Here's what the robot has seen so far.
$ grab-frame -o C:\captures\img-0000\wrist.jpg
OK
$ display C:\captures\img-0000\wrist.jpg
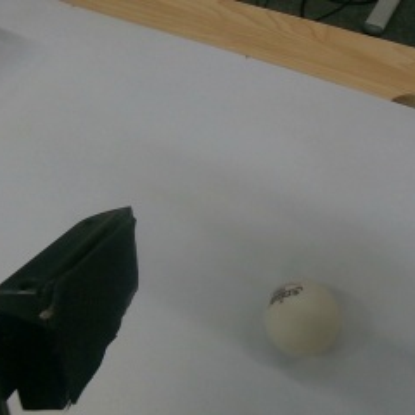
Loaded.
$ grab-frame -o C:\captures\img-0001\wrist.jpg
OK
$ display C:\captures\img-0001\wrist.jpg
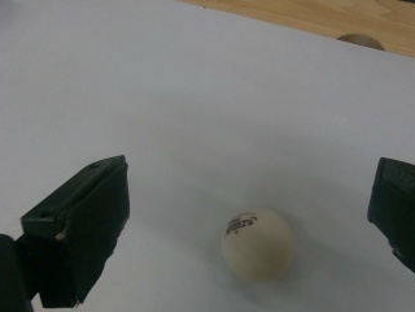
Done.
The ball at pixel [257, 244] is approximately 0.038 meters in width.
